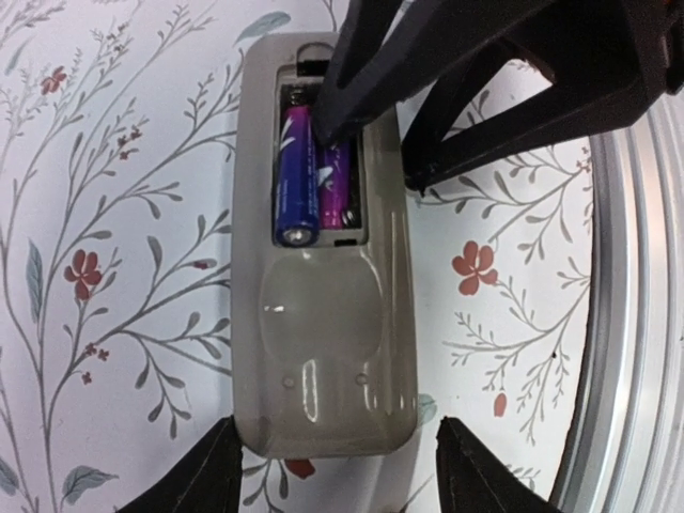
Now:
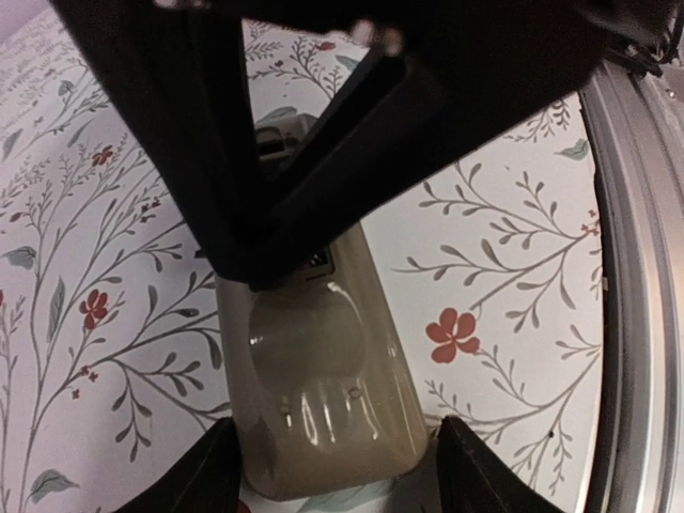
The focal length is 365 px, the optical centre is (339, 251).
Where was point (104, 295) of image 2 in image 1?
[92, 255]
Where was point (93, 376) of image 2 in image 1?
[103, 354]
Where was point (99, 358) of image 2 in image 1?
[106, 332]
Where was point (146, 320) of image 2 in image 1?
[154, 278]
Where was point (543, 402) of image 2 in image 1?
[548, 327]
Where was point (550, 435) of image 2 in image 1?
[553, 356]
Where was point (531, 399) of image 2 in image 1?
[539, 324]
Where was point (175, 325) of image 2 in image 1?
[191, 280]
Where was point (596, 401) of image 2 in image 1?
[587, 325]
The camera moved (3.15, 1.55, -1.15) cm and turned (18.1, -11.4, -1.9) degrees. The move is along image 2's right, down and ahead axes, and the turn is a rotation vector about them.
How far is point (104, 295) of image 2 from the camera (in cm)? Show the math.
Same point in image 1: (92, 255)
Lens distortion: too large to triangulate
Estimated depth: about 12.1 cm
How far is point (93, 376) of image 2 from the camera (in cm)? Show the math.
Same point in image 1: (103, 354)
Lens distortion: too large to triangulate
Estimated depth: about 10.5 cm
